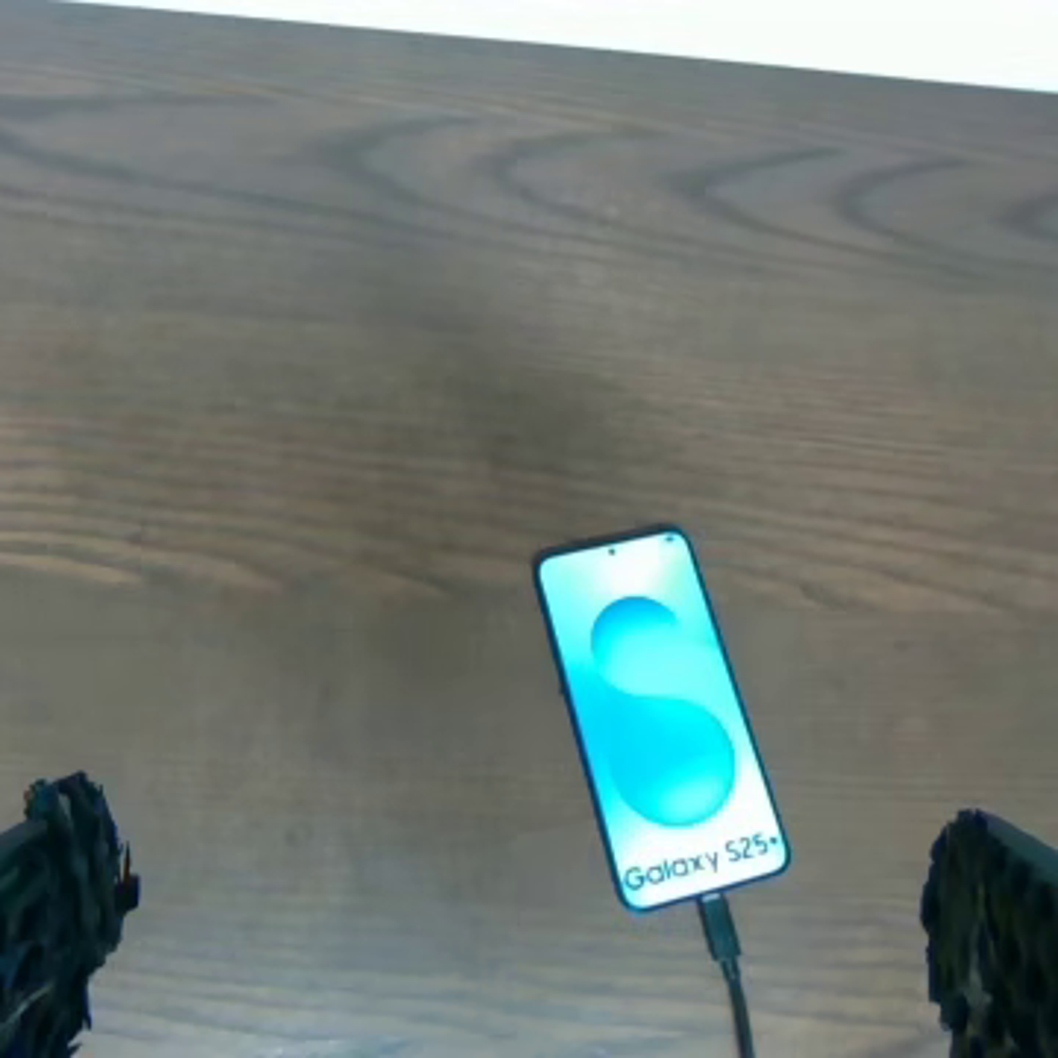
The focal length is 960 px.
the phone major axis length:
6.3 in
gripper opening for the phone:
2.9 in
